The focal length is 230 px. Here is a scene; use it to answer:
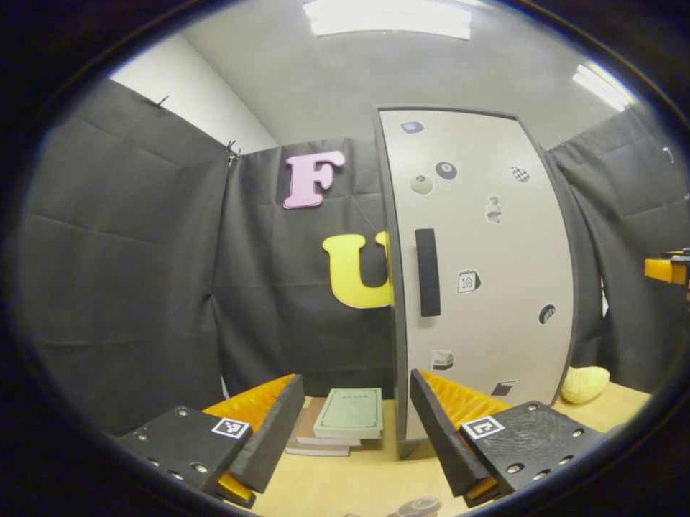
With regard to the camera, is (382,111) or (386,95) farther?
(386,95)

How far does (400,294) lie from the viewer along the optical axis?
0.386m

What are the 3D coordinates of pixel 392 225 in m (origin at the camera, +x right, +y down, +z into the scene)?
(0.086, -0.068, 0.409)

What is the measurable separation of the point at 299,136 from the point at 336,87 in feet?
3.229

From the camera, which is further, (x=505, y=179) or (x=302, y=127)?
(x=302, y=127)

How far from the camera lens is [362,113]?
2.105m

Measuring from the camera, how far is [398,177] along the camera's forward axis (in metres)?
0.419

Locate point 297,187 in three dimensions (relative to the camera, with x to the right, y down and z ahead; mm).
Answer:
(-244, -415, 1108)

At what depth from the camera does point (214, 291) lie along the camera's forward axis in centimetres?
102.5

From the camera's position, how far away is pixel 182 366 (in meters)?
0.677

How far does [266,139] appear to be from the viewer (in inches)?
91.88

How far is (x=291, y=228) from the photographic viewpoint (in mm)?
1051

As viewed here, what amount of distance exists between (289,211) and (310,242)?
0.219m

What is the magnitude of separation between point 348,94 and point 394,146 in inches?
85.51

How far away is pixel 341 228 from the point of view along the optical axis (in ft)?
3.343

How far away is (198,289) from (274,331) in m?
0.426

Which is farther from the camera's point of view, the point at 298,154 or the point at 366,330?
the point at 298,154

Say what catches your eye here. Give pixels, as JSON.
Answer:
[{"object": "yellow plush toy", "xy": [585, 385]}, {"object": "black cloth wall", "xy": [129, 287]}, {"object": "light wooden desk", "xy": [359, 481]}]
